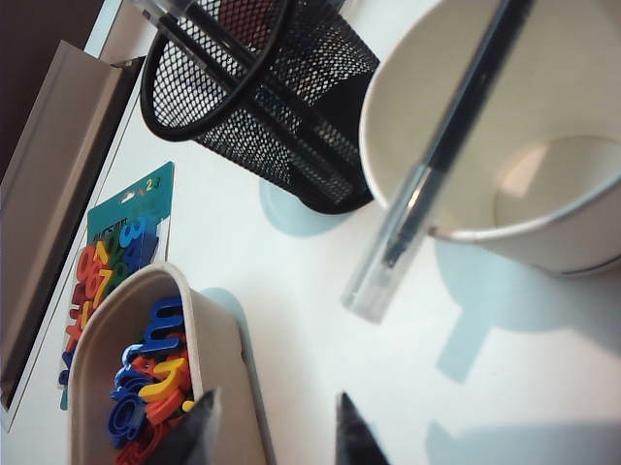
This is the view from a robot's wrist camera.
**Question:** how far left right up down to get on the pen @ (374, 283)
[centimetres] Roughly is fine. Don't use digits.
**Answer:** Right two centimetres and up two centimetres

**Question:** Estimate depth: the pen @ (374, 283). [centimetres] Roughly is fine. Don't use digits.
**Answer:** Ten centimetres

